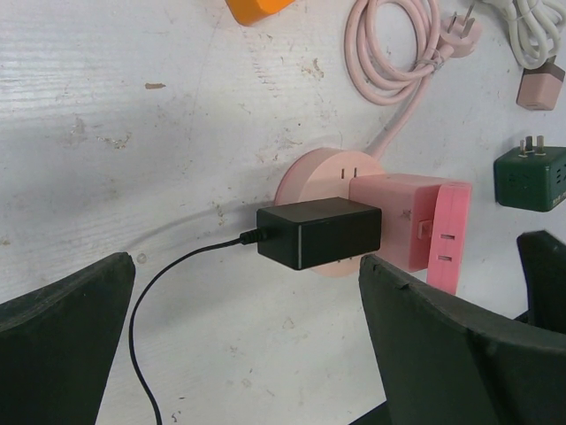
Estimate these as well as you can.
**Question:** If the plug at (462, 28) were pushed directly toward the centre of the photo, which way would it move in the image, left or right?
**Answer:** Left

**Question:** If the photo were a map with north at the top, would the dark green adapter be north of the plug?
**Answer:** No

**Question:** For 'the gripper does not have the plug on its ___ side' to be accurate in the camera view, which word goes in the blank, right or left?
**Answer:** Left

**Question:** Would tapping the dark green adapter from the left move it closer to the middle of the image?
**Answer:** No

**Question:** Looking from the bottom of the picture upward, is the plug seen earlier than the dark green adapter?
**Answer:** No

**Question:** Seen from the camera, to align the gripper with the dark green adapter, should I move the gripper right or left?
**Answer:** Right

